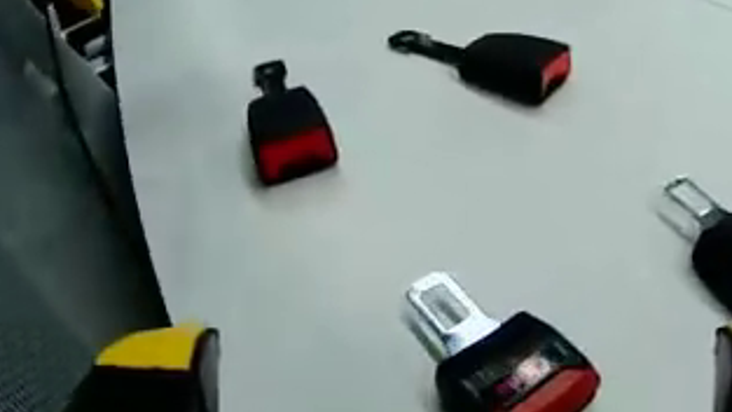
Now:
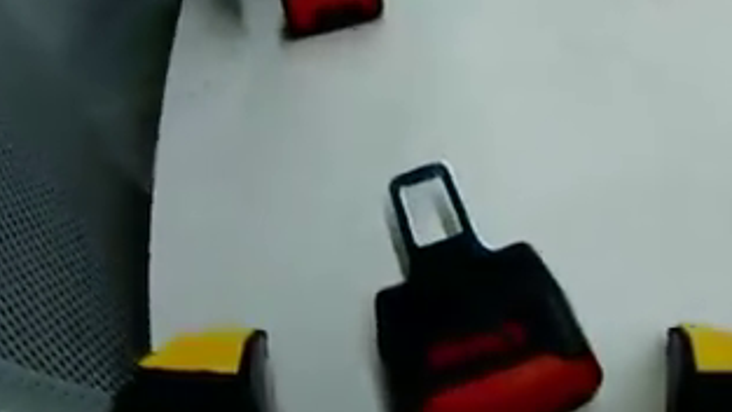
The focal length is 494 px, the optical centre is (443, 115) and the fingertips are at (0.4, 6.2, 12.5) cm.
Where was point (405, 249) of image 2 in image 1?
[433, 336]
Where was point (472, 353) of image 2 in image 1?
[516, 383]
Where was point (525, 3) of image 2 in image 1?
[448, 141]
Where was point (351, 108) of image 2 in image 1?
[341, 243]
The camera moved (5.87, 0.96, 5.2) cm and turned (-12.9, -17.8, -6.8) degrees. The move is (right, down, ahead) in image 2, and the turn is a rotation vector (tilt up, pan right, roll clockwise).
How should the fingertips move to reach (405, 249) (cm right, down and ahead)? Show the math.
Match in image 1: (433, 336)
Lens distortion: noticeable, but triangulation still works here
With the camera's turn undone = (433, 336) rotated by (12.9, 17.8, 6.8) degrees = (567, 224)
Shift in x = 567 - 405 = 162 px
Pixels from centre = 567 - 443 = 124 px
Depth = (focal length * move right - pixels from centre * move ahead) / shift = (494 * 5.87 - 124 * 5.2) / 162 = (2899.78 - 644.8) / 162 = 2254.98 / 162 = 13.9 cm
Right of the camera = (x - centre x) * depth / focal length = (405 - 443) * 13.9 / 494 = -1.1 cm
Down from the camera = (y - centre y) * depth / focal length = (249 - 115) * 13.9 / 494 = 3.8 cm
From the fingertips = (right, down, depth) - fingertips = (-1.1, 3.8, 13.9) - (0.4, 6.2, 12.5) = (-1.5, -2.4, 1.4) cm
Between the fingers? no
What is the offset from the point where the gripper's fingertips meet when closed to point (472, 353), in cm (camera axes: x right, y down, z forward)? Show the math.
Match in image 1: (516, 383)
Lens distortion: noticeable, but triangulation still works here
With the camera's turn undone = (516, 383) rotated by (12.9, 17.8, 6.8) degrees = (644, 284)
Shift in x = 644 - 472 = 172 px
Pixels from centre = 644 - 443 = 201 px
Depth = (focal length * move right - pixels from centre * move ahead) / shift = (494 * 5.87 - 201 * 5.2) / 172 = (2899.78 - 1045.2) / 172 = 1854.58 / 172 = 10.8 cm
Right of the camera ~ 0.7 cm
Down from the camera ~ 5.7 cm
From the fingertips = (right, down, depth) - fingertips = (0.7, 5.7, 10.8) - (0.4, 6.2, 12.5) = (0.3, -0.5, -1.7) cm
Between the fingers? yes
